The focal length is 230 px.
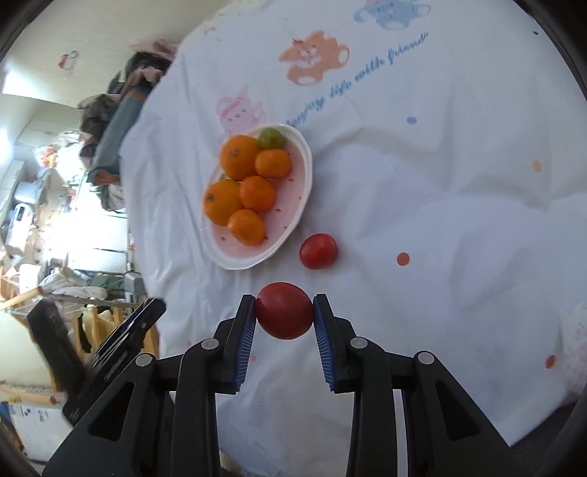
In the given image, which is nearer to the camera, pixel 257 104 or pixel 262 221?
pixel 262 221

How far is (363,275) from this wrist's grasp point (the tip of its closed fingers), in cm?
8.6

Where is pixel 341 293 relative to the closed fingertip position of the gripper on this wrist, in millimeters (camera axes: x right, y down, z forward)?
(50, 8, 68)

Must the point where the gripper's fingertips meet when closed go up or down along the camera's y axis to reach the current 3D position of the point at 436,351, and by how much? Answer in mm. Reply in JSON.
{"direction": "down", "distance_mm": 43}

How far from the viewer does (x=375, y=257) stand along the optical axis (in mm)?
176

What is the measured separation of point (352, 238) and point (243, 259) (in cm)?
13.2

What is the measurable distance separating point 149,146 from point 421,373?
0.661 meters

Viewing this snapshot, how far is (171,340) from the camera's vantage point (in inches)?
13.33

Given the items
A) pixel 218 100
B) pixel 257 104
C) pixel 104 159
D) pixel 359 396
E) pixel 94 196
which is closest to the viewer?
pixel 359 396

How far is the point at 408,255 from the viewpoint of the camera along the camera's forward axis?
0.157 metres

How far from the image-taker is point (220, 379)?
0.064 meters

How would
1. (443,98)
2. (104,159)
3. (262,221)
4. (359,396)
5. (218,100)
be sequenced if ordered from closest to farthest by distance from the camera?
(359,396), (443,98), (262,221), (218,100), (104,159)

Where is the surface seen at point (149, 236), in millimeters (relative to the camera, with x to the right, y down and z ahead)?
(-308, -17, 449)

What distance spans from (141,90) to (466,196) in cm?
106.4

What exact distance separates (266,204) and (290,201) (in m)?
0.028

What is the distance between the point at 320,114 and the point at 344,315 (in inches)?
8.79

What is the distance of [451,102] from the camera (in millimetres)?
138

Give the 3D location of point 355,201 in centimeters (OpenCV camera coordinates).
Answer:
(6.5, -3.9, 19.9)

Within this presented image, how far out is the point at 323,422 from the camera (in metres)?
0.163

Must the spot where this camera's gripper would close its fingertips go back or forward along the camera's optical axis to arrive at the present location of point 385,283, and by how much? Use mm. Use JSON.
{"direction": "forward", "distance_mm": 38}

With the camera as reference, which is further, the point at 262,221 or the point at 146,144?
the point at 146,144

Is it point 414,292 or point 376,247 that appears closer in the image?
point 414,292

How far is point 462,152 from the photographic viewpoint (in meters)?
0.137

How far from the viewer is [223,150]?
0.275 meters

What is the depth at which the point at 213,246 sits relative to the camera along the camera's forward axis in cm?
30.3

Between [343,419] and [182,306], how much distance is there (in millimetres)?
287

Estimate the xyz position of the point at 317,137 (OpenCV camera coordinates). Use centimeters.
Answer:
(3.8, -12.1, 23.6)
